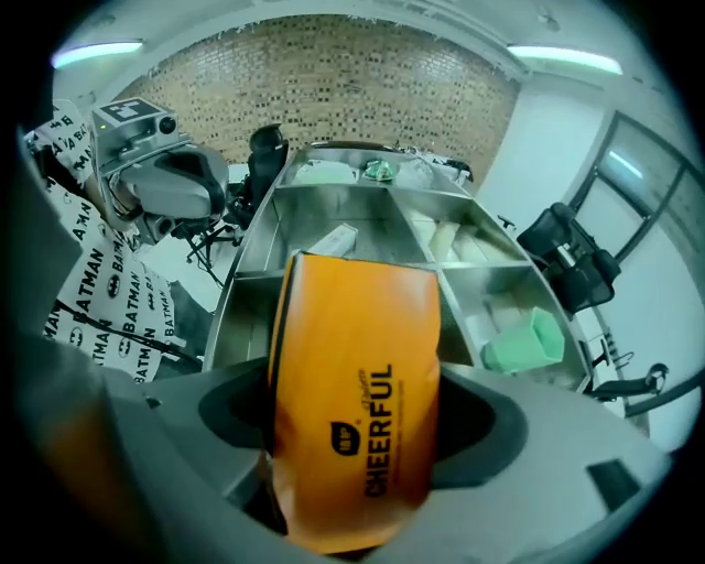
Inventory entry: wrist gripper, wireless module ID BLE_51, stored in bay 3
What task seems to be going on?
Sorting items into compartments
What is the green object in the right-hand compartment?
Cup
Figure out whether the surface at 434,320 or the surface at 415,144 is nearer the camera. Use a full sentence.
For the surface at 415,144 versus the surface at 434,320, closer to the camera is the surface at 434,320.
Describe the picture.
A fisheye view shows a gripper holding an orange box over a divided metal tray of items, with another robot arm at left and a brick-patterned wall behind.
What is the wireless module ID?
BLE_51
